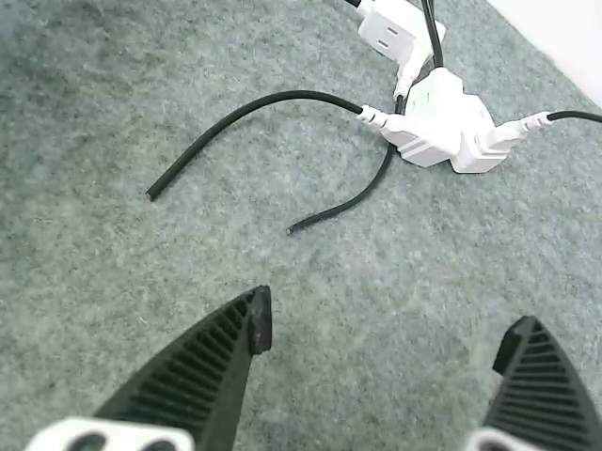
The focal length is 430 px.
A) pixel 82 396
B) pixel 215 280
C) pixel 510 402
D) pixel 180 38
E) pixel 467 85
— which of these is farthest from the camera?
pixel 467 85

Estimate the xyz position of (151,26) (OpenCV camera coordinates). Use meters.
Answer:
(-0.075, -0.103, 0.223)

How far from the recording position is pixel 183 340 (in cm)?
10.0

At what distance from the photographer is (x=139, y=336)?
6.15 inches

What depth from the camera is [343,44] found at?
25.7cm

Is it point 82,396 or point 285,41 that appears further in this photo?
point 285,41

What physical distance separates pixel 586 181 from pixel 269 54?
0.742 ft

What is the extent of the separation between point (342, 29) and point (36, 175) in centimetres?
19.0

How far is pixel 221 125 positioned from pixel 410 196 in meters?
0.101

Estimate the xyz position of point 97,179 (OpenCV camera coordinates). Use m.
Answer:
(-0.082, -0.018, 0.177)

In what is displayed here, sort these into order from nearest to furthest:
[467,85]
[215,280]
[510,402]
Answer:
1. [510,402]
2. [215,280]
3. [467,85]

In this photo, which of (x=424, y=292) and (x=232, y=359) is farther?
(x=424, y=292)

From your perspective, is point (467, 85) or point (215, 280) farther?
point (467, 85)

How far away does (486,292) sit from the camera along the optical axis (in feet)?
0.698

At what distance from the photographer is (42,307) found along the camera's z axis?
148 millimetres

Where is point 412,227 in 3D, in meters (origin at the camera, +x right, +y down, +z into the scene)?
(0.057, 0.002, 0.211)

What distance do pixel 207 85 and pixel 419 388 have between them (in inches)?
6.74

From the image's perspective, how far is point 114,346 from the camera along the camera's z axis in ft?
0.498

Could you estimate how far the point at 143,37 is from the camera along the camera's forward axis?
219 millimetres

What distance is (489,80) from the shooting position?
296 millimetres

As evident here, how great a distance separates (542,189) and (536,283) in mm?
69

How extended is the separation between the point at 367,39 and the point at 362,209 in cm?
12.1

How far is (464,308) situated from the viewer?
203 mm
